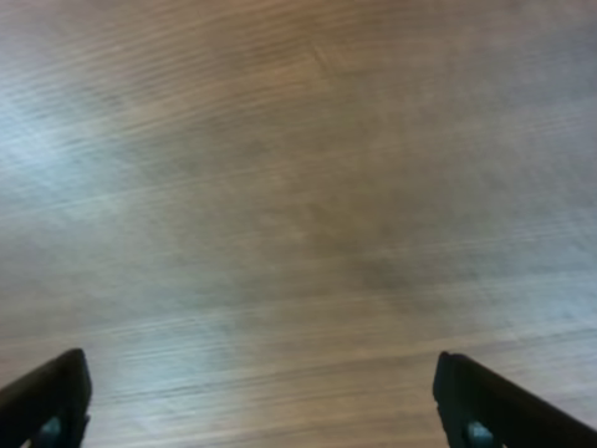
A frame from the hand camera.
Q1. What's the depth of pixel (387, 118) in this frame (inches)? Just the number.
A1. 6.4

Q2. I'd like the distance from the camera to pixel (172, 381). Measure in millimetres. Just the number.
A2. 195

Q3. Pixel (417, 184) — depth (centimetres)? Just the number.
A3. 16.8

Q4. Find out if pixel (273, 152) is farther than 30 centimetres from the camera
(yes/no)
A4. No

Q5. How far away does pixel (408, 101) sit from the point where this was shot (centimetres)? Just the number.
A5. 15.9

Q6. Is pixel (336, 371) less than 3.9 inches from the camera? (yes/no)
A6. No

